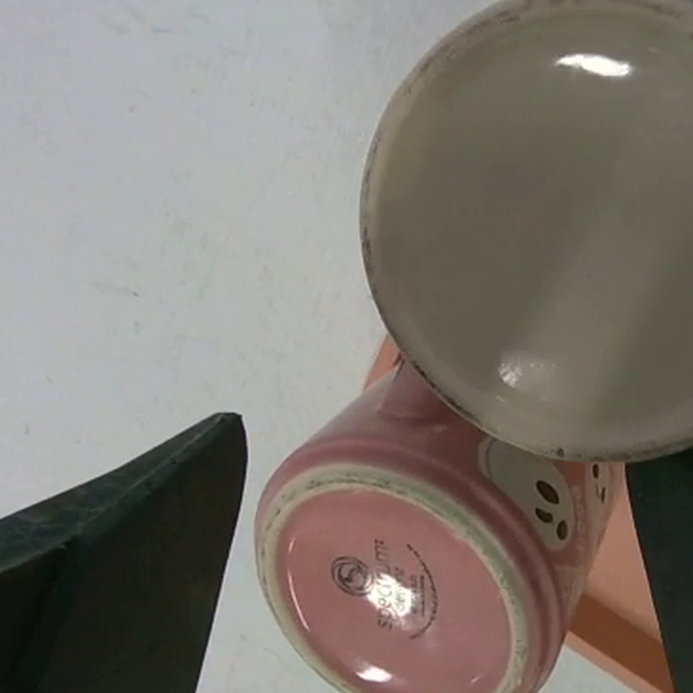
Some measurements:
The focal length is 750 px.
Prompt: Which has fewer pixel columns between it and the image's right edge: the pink mug at x=426, y=550 or the cream mug at x=603, y=188?
Response: the cream mug

Prompt: A list sorted from nearest to farthest from the camera puts the cream mug at x=603, y=188 before the pink mug at x=426, y=550. Is that order correct or wrong?
Response: correct

Prompt: If the picture were rotated 270 degrees clockwise, would the pink mug at x=426, y=550 appear below or above the cream mug at x=603, y=188?
Response: below

